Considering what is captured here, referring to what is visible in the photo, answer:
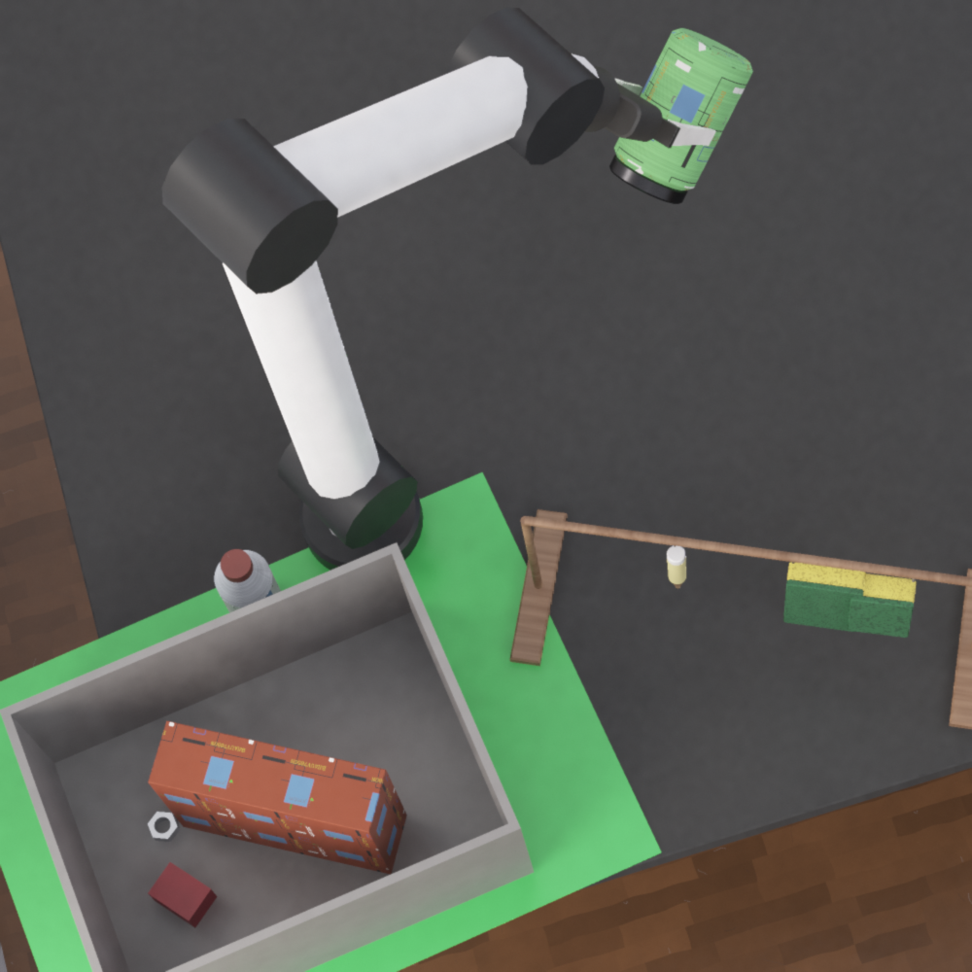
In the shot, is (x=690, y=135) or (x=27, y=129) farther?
(x=27, y=129)

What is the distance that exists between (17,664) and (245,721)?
1.04m

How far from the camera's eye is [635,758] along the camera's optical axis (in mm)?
2492

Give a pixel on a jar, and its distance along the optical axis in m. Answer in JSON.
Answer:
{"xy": [683, 96], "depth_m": 2.406}

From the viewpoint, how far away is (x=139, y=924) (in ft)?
8.10

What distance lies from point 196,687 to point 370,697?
17.1 centimetres

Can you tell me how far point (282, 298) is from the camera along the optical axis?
6.739 feet

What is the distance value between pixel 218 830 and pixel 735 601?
55.3 cm

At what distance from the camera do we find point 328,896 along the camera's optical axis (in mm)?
2464

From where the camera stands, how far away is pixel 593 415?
2.63m

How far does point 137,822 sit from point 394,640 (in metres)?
0.31

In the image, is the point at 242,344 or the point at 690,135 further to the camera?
the point at 242,344

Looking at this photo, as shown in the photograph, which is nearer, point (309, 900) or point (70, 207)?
point (309, 900)

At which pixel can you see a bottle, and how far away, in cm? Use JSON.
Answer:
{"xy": [244, 578], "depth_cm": 247.5}

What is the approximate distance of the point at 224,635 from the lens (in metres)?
2.42

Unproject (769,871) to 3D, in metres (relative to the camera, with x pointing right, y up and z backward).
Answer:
(0.364, -0.495, -3.301)

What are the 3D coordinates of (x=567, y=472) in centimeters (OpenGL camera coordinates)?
(8.2, 1.3, -260.9)

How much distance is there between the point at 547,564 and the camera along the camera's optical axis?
256.1cm

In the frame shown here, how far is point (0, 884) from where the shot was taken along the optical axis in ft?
11.11
